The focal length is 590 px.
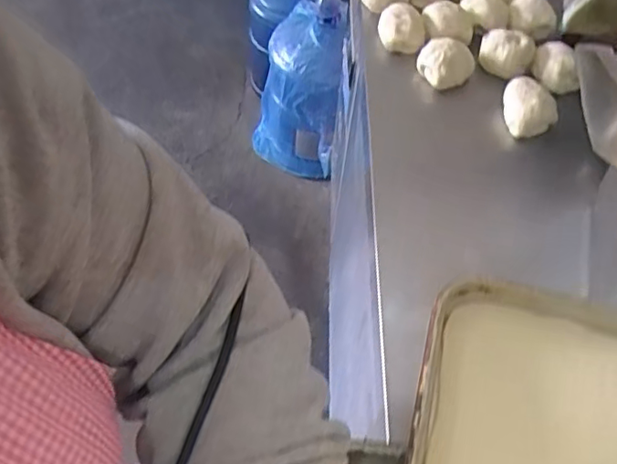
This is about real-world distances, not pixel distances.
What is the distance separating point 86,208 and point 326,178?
4.627 ft

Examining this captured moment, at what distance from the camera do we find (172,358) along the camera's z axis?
0.927 ft

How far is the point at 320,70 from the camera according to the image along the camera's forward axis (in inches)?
54.76

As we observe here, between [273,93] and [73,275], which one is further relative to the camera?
[273,93]

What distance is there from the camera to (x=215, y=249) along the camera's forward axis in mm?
279

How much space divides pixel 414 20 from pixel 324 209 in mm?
906

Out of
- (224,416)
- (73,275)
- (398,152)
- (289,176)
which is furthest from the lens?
(289,176)

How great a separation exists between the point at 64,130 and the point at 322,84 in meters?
1.227

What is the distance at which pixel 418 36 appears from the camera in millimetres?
813

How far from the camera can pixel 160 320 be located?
0.268 m

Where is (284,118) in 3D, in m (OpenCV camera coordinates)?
(-0.064, -0.303, 1.571)

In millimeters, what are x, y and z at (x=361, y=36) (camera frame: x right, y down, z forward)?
(80, -291, 880)

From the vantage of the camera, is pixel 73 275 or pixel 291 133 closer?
pixel 73 275

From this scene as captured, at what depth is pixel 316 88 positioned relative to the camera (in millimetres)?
1418

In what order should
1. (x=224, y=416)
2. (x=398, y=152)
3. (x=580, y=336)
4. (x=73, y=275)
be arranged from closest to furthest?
(x=73, y=275)
(x=224, y=416)
(x=580, y=336)
(x=398, y=152)

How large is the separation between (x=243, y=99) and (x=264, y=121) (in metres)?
0.240

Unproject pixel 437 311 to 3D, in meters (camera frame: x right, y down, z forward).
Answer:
(0.093, 0.057, 0.424)

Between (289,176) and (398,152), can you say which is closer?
(398,152)

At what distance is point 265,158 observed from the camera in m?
1.758

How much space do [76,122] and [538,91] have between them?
2.061 ft

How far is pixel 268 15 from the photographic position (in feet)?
5.165

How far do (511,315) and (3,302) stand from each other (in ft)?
1.159

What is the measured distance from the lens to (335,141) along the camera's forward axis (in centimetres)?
148.0
